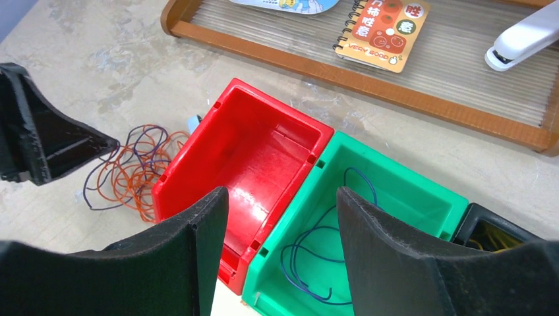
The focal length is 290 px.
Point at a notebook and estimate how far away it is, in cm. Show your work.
Location: (385, 22)
Endpoints: (349, 14), (413, 43)
Apparent size = √((413 − 349)² + (43 − 14)²) = 70 px
Real size ≈ 8.4 cm
Depth = focal length × real size / apparent size = 290 × 8.4 / 70 = 34.8 cm
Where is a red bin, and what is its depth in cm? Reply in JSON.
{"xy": [255, 145], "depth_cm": 35.2}
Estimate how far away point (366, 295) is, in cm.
9.6
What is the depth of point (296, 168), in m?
0.334
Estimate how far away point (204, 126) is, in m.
0.283
